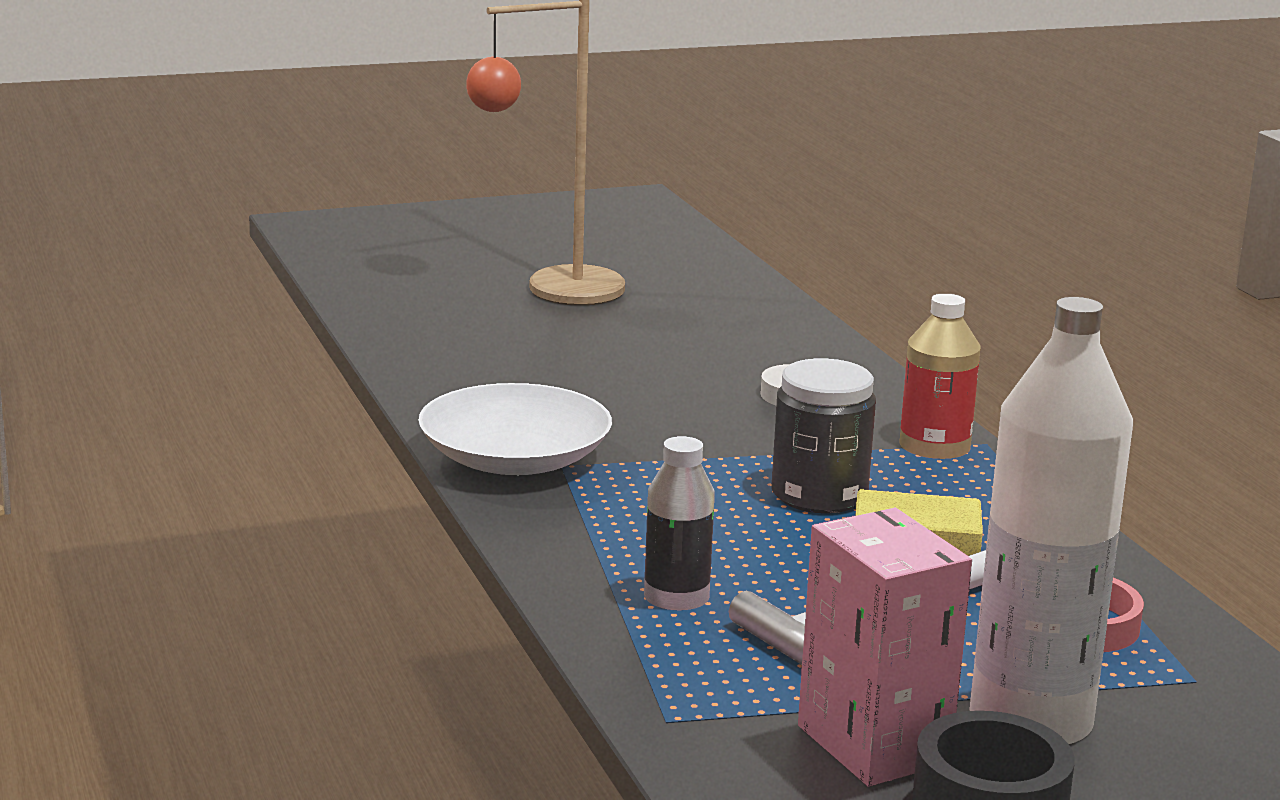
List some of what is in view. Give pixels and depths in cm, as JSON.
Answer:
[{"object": "jar", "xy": [823, 435], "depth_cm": 179.3}, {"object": "box", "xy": [881, 639], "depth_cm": 138.4}]

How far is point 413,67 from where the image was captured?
20.163 ft

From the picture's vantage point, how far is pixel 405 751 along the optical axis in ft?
8.887

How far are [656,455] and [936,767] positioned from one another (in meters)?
0.623

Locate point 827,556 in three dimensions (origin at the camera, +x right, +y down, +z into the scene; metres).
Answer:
(0.126, 0.105, 1.426)

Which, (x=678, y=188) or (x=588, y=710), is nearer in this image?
(x=588, y=710)

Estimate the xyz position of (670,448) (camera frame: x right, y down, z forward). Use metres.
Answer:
(0.023, 0.037, 1.619)

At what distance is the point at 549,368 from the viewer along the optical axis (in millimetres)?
2124

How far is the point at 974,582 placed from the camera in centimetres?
168.9

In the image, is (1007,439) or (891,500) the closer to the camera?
(1007,439)

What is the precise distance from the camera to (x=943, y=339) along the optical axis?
1.911 m

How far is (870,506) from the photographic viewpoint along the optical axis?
69.72 inches

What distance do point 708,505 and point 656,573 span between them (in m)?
0.069

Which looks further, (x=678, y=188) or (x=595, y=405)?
(x=678, y=188)

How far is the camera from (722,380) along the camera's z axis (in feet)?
6.922

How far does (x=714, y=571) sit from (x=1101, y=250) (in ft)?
10.570

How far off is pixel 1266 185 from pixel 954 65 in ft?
6.915

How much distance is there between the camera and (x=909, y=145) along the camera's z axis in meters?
5.530
